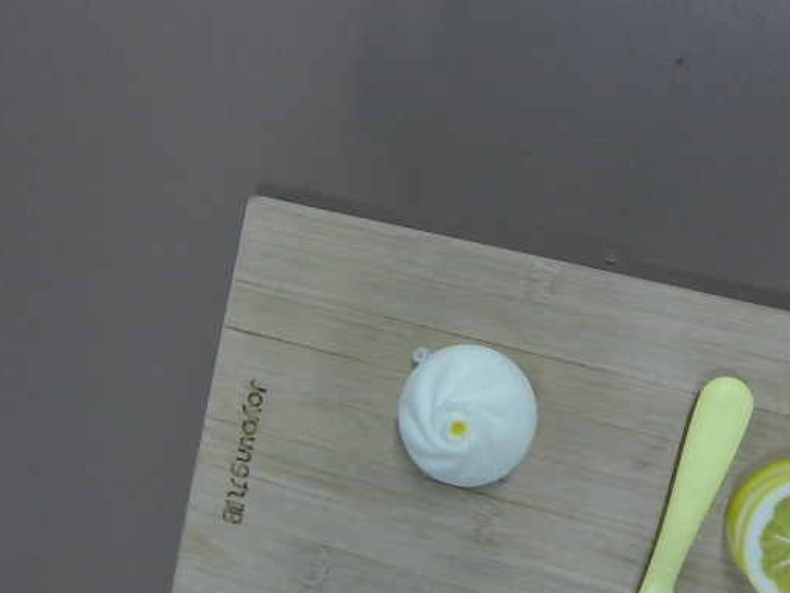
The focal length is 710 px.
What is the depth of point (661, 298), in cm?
30.6
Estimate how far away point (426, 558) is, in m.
0.324
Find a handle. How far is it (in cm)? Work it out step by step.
Pixel: (718, 424)
Opposite edges: (654, 581), (735, 379)
Span in pixels = sqrt((735 - 654)^2 + (581 - 379)^2) = 218 px
Actual span ≈ 9.3 cm
Distance = focal length * actual span / span in pixels = 710 * 9.3 / 218 = 30.3 cm
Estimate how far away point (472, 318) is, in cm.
31.9
